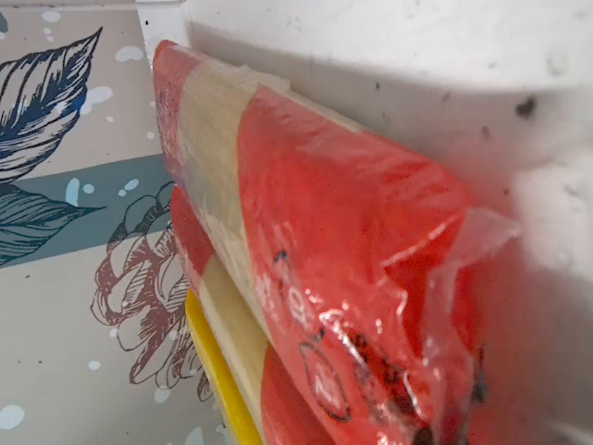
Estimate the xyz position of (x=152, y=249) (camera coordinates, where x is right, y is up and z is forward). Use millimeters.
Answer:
(-162, -28, 664)

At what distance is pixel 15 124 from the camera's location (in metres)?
0.610

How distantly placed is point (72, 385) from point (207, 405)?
6.03 inches

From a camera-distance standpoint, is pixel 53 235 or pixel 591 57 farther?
pixel 53 235

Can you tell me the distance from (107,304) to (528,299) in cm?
63.5

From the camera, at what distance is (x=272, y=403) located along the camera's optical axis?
190 mm

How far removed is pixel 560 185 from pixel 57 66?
25.15 inches

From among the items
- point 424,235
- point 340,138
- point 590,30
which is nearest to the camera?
point 590,30

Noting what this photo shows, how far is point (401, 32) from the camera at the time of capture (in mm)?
94

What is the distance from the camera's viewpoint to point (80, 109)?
2.042 feet

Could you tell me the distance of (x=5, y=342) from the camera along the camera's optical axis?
0.637 meters

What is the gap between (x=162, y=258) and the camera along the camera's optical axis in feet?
2.191

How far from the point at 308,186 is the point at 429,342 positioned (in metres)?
0.044

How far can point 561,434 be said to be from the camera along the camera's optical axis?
79 mm

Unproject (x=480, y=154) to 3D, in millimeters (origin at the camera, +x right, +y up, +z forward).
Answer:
(33, 11, 80)

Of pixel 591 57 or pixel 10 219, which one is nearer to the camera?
pixel 591 57

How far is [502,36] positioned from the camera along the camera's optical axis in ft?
0.221

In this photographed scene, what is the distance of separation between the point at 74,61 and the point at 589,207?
0.643m

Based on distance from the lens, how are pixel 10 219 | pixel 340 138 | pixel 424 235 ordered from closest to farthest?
pixel 424 235 < pixel 340 138 < pixel 10 219

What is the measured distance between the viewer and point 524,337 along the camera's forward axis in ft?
0.270

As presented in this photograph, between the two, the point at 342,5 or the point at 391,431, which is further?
the point at 342,5

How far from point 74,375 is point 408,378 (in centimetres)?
64.7

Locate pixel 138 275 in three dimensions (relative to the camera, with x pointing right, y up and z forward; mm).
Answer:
(-177, -57, 663)
